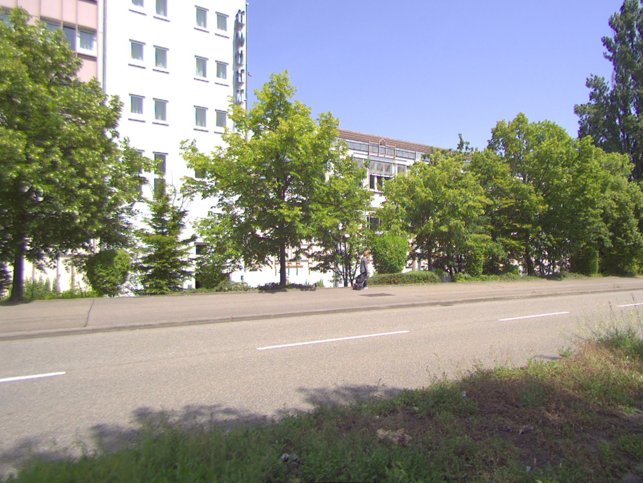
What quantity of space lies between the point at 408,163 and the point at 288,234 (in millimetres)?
13439

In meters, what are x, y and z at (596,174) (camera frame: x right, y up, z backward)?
(16.71, 3.91, -23.18)

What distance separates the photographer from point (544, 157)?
77.4 ft

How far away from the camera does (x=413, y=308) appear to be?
11781 mm

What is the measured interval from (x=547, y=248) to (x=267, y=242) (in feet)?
64.7

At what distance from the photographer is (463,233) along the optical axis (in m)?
23.0

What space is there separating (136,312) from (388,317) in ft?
21.2

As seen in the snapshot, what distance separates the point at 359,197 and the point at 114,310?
1089 centimetres

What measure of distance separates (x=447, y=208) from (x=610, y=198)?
1516 centimetres

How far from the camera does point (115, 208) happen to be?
14.3 m

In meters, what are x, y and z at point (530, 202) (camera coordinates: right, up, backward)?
(12.35, 2.23, -22.78)

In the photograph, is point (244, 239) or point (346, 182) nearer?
point (244, 239)

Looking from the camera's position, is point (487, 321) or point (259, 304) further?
point (259, 304)

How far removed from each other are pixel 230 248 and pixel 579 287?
1588 centimetres

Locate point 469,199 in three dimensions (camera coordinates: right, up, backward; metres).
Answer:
(7.76, 2.14, -20.31)

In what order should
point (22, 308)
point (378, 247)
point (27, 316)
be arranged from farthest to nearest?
point (378, 247), point (22, 308), point (27, 316)

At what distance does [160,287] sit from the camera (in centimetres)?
1502

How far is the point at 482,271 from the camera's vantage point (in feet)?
74.9

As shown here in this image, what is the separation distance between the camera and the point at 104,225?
45.9 ft

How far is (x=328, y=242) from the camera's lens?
1993cm

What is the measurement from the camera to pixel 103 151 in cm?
1414

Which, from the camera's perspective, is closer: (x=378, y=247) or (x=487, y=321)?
(x=487, y=321)

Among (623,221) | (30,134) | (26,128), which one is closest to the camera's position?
(26,128)
